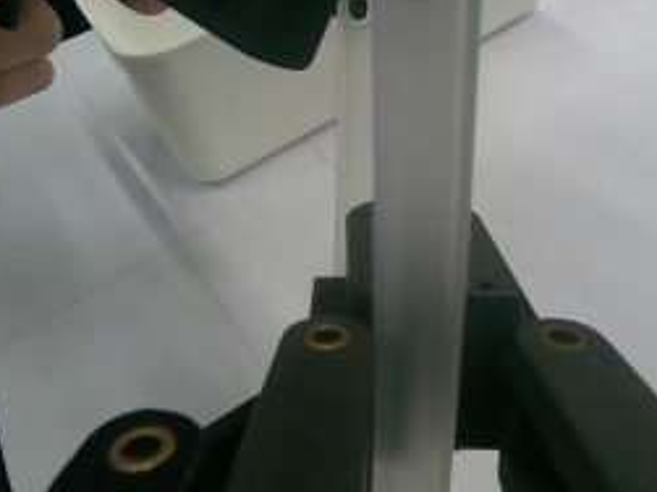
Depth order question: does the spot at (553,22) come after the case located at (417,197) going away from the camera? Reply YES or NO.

YES

